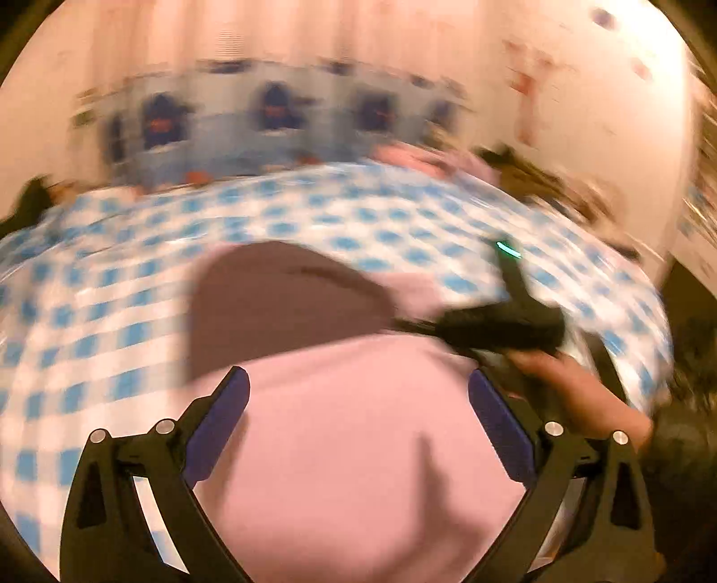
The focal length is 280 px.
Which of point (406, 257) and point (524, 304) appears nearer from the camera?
point (524, 304)

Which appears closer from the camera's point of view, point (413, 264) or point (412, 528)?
point (412, 528)

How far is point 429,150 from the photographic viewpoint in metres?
1.085

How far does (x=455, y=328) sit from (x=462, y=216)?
2.097 ft

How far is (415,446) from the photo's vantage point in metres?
0.228

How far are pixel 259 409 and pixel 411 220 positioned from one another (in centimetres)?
63.0

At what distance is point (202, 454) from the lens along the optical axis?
6.5 cm

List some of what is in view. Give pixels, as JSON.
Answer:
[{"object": "blue-and-white checked tablecloth", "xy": [112, 314]}, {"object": "large pink garment", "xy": [359, 449]}]

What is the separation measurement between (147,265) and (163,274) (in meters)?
0.090

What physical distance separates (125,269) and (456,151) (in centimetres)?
130.2

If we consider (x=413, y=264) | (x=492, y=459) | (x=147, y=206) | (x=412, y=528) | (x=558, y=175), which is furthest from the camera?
(x=558, y=175)

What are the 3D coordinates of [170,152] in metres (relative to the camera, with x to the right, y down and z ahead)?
(-0.679, -0.510, 0.741)

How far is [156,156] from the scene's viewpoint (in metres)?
0.708

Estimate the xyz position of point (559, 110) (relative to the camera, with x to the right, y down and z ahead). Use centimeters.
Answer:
(104.3, -94.3, 89.3)

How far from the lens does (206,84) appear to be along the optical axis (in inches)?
25.99

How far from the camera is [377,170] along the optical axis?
0.845m

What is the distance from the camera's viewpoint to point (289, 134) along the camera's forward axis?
953 mm

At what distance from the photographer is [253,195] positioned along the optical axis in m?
0.719
